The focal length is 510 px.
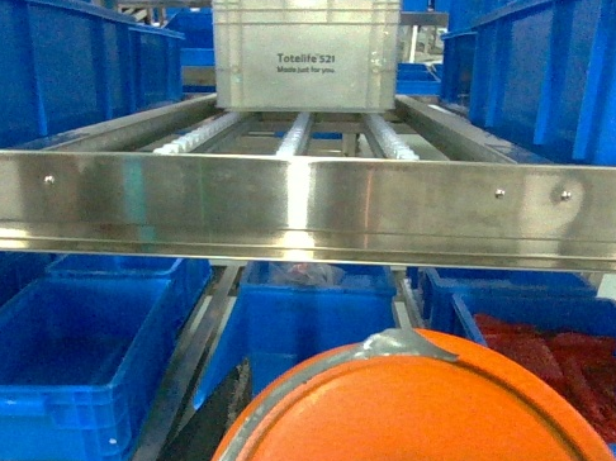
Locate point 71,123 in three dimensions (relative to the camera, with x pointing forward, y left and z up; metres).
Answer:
(0.677, 0.316, 0.143)

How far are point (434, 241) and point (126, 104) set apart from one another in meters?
0.62

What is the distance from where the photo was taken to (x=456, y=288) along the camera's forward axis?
111.4cm

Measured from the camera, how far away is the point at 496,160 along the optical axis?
1.658ft

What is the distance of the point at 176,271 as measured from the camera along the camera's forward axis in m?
1.20

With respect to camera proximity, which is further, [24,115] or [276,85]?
[276,85]

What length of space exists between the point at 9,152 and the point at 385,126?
61.9 centimetres

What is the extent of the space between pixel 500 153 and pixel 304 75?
65.8 cm

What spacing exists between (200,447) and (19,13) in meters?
0.62

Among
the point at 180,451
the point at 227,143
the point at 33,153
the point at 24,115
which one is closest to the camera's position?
the point at 180,451

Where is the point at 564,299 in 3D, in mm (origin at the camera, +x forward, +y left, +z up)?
(1095, -548, -149)

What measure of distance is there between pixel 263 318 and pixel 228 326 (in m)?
0.18

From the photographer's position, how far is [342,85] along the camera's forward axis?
42.68 inches

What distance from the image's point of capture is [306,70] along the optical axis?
1.07 meters

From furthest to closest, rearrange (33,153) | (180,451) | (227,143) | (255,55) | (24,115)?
(255,55), (227,143), (24,115), (33,153), (180,451)

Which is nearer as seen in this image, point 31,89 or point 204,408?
point 204,408

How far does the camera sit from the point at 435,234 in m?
0.47

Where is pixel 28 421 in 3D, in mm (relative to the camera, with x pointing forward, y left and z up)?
(762, 438, -299)

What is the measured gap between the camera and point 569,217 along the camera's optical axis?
1.503 ft

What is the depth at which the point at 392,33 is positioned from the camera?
1.03 metres

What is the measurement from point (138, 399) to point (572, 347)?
0.84 meters

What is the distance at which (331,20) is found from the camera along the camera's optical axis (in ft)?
3.42

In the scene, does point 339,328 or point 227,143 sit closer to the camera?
point 227,143
